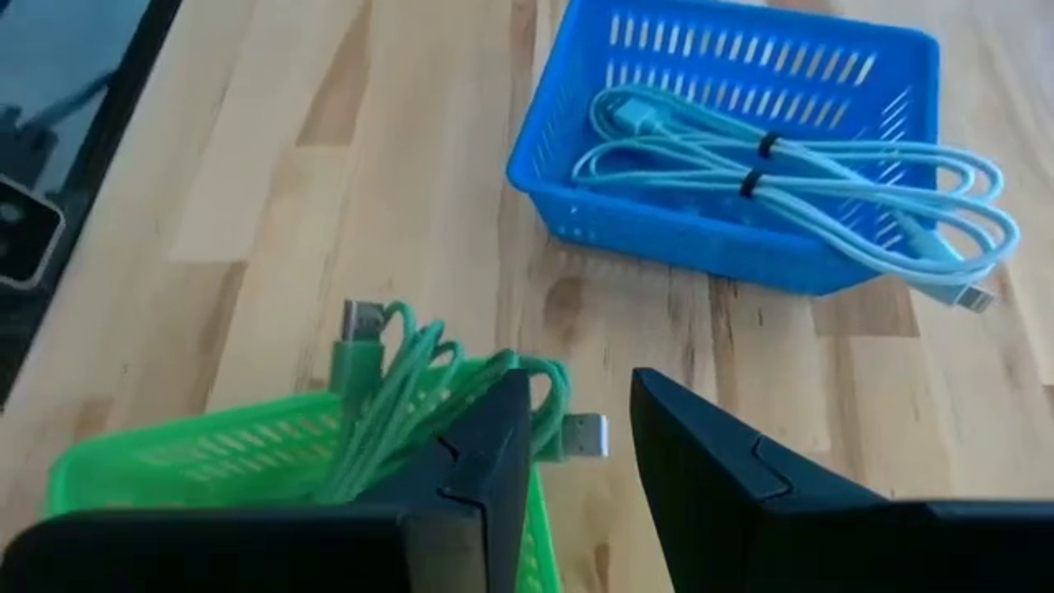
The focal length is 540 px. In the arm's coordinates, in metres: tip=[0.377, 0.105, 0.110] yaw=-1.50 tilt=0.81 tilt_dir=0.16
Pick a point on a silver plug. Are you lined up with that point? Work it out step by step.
Silver plug: pixel (585, 432)
Spot straight below the gripper: (590, 433)
Error right in the picture: about -0.001 m
Error up in the picture: about 0.001 m
Picture right, in the arm's axes = (cos(yaw), sin(yaw)) = (cos(-1.50), sin(-1.50)) = (0.071, -0.997)
Picture up, in the arm's axes = (-sin(yaw), cos(yaw)) = (0.997, 0.071)
Move = error right * picture right + error up * picture up = -0.001 * (0.071, -0.997) + 0.001 * (0.997, 0.071) = (0.001, 0.001) m
Goal = tip + move = (0.377, 0.105) + (0.001, 0.001) = (0.378, 0.106) m
Distance to move = sqrt(0.001^2 + 0.001^2) = 0.001 m
Lined up (within 0.02 m)? 0.001 < 0.02, so yes
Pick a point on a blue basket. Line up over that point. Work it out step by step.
Blue basket: pixel (725, 130)
Spot straight below the gripper: (590, 433)
Error right in the picture: about 0.066 m
Error up in the picture: about 0.142 m
Picture right, in the arm's axes = (cos(yaw), sin(yaw)) = (cos(-1.50), sin(-1.50)) = (0.071, -0.997)
Picture up, in the arm's axes = (-sin(yaw), cos(yaw)) = (0.997, 0.071)
Move = error right * picture right + error up * picture up = 0.066 * (0.071, -0.997) + 0.142 * (0.997, 0.071) = (0.146, -0.056) m
Goal = tip + move = (0.377, 0.105) + (0.146, -0.056) = (0.523, 0.049) m
Distance to move = sqrt(0.146^2 + (-0.056)^2) = 0.156 m
Already lined up (within 0.02 m)? 0.156 >= 0.02, so no
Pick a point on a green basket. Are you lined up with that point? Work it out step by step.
Green basket: pixel (165, 480)
Spot straight below the gripper: (590, 433)
Error right in the picture: about -0.159 m
Error up in the picture: about -0.006 m
Picture right, in the arm's axes = (cos(yaw), sin(yaw)) = (cos(-1.50), sin(-1.50)) = (0.071, -0.997)
Picture up, in the arm's axes = (-sin(yaw), cos(yaw)) = (0.997, 0.071)
Move = error right * picture right + error up * picture up = -0.159 * (0.071, -0.997) + (-0.006) * (0.997, 0.071) = (-0.017, 0.158) m
Goal = tip + move = (0.377, 0.105) + (-0.017, 0.158) = (0.360, 0.263) m
Distance to move = sqrt((-0.017)^2 + 0.158^2) = 0.159 m
Lined up (within 0.02 m)? 0.159 >= 0.02, so no
